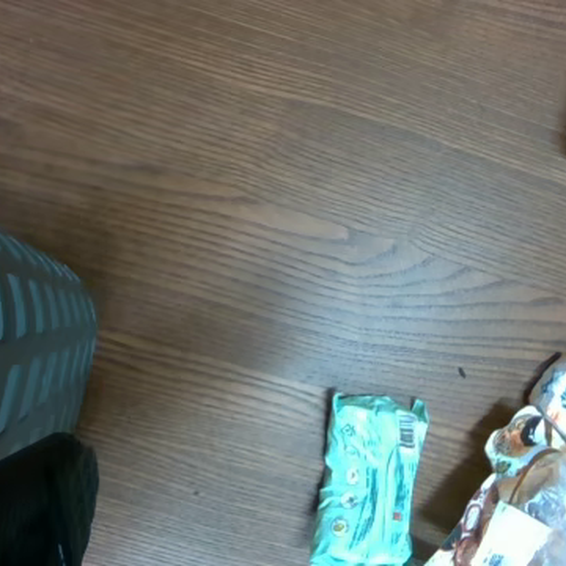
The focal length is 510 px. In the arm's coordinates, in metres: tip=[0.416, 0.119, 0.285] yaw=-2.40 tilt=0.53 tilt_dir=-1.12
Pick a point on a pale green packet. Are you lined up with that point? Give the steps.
Pale green packet: pixel (374, 430)
Going straight down, the gripper lands at: (266, 349)
Offset right in the picture ≈ 0.077 m
Offset up in the picture ≈ -0.056 m
Picture right, in the arm's axes = (cos(yaw), sin(yaw)) = (cos(-2.40), sin(-2.40)) = (-0.737, -0.675)
Picture up, in the arm's axes = (-sin(yaw), cos(yaw)) = (0.675, -0.737)
Move = offset right × picture right + offset up × picture up = 0.077 × (-0.737, -0.675) + (-0.056) × (0.675, -0.737) = (-0.095, -0.011) m
Goal = tip + move = (0.416, 0.119) + (-0.095, -0.011) = (0.321, 0.108) m
Distance to move = √((-0.095)² + (-0.011)²) = 0.096 m
Lined up (within 0.02 m)? 0.096 ≥ 0.02, so no
